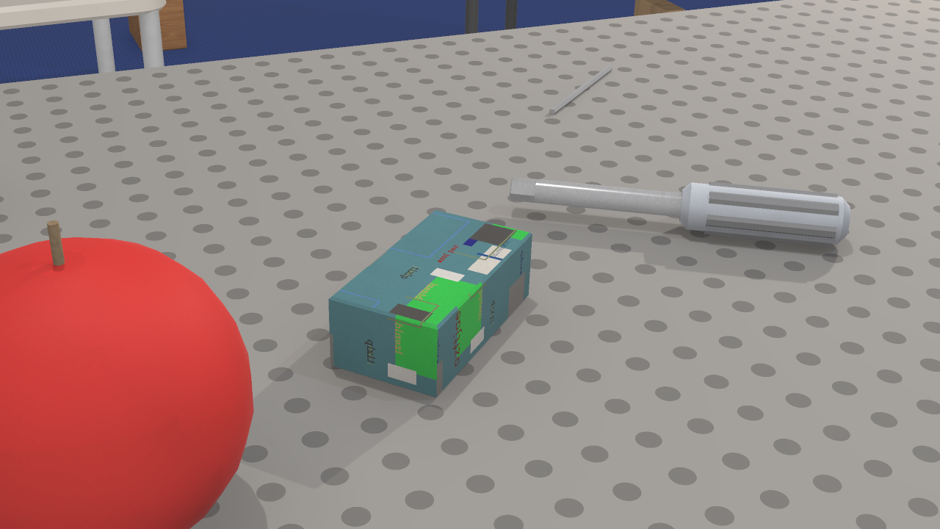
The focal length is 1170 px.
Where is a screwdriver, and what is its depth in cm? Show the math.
Location: (710, 208)
Edge pixels: (510, 187), (849, 221)
Size in pixels = sqrt((849 - 510)^2 + (221 - 187)^2) = 341 px
True size ≈ 12.9 cm
Distance from the camera = focal length * true size / size in pixels = 1170 * 12.9 / 341 = 44.3 cm
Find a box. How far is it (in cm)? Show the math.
Location: (429, 302)
Edge pixels: (382, 255), (482, 345)
Size in pixels = sqrt((482 - 382)^2 + (345 - 255)^2) = 135 px
True size ≈ 4.4 cm
Distance from the camera = focal length * true size / size in pixels = 1170 * 4.4 / 135 = 38.1 cm
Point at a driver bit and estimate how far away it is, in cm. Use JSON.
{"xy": [580, 90], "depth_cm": 59.2}
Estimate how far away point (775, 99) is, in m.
0.596
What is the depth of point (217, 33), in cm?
295.1
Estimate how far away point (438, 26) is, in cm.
305.3
